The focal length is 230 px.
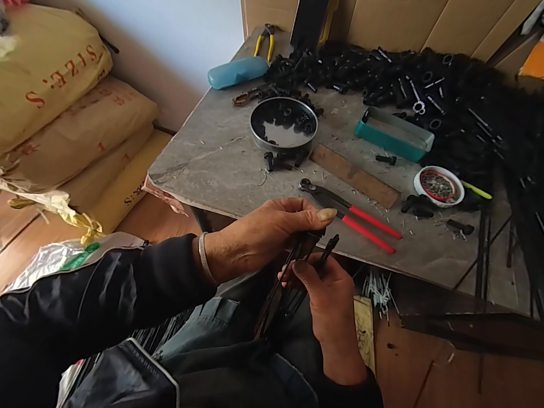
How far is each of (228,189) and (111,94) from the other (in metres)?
0.971

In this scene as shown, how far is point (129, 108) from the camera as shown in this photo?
1.037 m

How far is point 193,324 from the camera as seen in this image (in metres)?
0.486

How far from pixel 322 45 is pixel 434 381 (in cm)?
142.5

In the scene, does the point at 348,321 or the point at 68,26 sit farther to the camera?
the point at 68,26

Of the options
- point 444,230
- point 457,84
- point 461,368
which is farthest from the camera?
point 461,368

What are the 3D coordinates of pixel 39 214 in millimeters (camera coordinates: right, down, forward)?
(-1199, 53, 1180)

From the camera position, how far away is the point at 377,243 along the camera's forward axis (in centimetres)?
39.3

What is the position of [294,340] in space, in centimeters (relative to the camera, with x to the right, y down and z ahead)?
(4.9, 29.7, 49.6)

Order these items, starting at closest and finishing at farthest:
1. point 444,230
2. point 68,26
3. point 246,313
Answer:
1. point 444,230
2. point 246,313
3. point 68,26

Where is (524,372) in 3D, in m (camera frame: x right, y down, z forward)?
(1.215, 0.810, 1.099)

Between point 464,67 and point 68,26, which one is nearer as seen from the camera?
point 464,67

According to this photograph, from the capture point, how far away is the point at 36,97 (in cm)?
73.7

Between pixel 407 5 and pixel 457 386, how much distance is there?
1435 millimetres

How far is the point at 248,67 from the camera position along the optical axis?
55.9 cm

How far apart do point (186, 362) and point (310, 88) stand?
0.659 meters

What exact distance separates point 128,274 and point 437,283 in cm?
44.4

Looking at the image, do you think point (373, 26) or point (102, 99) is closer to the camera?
point (373, 26)

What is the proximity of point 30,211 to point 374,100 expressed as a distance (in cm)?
166.2

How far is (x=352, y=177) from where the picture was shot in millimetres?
447

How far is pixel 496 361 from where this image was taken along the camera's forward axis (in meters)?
1.109

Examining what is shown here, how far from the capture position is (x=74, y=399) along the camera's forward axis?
31.7cm

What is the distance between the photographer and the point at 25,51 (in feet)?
2.453
